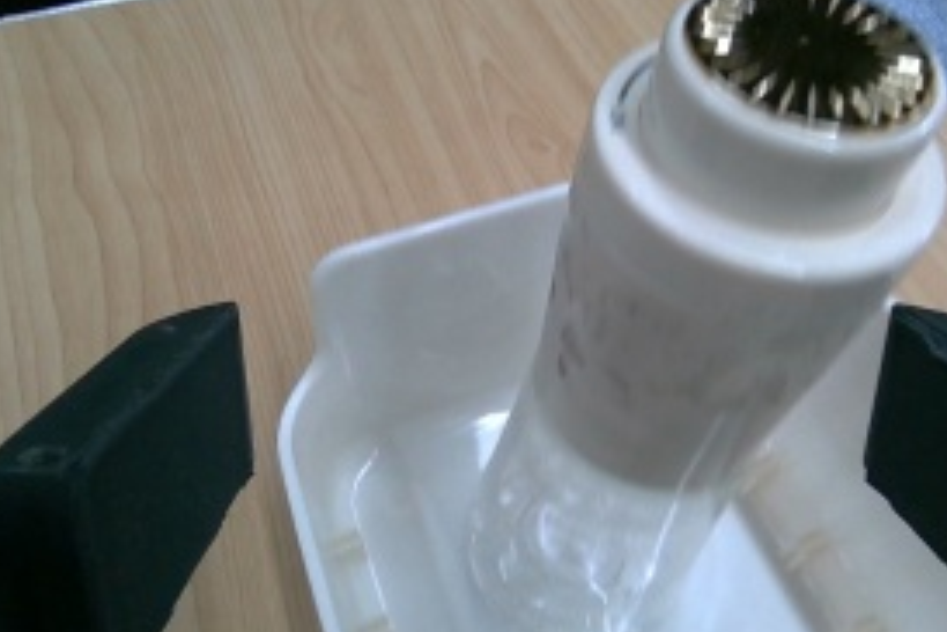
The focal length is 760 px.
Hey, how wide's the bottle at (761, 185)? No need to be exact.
4 centimeters
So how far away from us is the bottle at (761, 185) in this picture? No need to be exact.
8 centimeters
